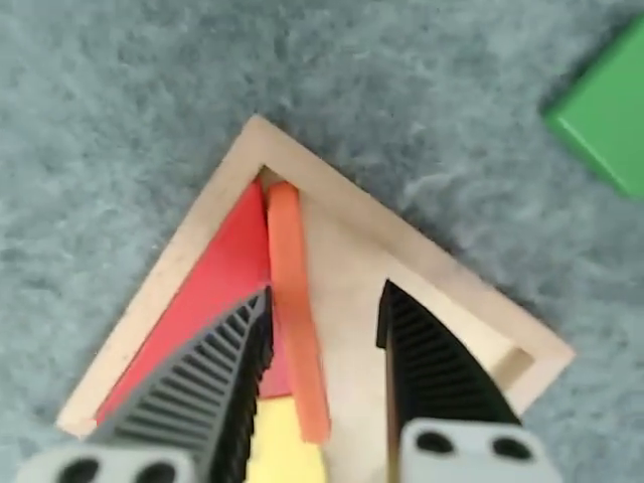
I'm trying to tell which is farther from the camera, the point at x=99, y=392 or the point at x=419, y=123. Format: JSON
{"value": "point at x=99, y=392"}

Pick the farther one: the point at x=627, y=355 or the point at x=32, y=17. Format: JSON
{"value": "point at x=627, y=355"}

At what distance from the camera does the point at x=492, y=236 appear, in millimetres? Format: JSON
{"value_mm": 125}

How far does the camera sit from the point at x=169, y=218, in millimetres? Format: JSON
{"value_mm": 131}

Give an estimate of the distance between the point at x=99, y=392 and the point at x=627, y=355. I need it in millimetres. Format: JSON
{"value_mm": 163}

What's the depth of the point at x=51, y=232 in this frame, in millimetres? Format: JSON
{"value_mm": 134}

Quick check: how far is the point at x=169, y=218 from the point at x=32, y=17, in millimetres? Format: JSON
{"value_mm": 60}

